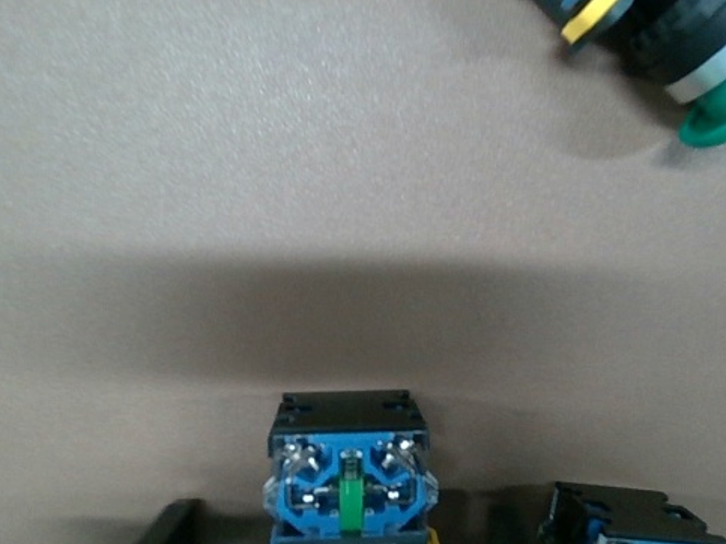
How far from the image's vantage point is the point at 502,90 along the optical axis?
140 mm

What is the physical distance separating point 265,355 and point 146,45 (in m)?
0.077

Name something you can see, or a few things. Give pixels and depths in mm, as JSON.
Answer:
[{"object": "dark-bodied button", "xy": [344, 502], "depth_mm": 119}]

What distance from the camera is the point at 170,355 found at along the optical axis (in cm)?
14.5

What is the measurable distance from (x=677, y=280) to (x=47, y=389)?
0.532 feet

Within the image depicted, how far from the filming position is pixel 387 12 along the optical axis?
137mm

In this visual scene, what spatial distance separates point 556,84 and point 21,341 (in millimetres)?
144

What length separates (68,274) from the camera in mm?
141

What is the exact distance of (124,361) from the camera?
0.145 meters

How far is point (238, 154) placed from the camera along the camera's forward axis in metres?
0.140

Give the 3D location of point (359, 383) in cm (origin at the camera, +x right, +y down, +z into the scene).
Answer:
(-0.1, 2.9, 14.8)

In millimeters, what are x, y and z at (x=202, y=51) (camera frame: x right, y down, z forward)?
(-37, -50, 136)

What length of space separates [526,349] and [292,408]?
0.202ft

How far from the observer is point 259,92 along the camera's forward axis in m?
0.138

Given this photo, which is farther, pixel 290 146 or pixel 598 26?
pixel 290 146

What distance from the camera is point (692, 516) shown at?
5.20 inches

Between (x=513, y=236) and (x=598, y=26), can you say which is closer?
(x=598, y=26)
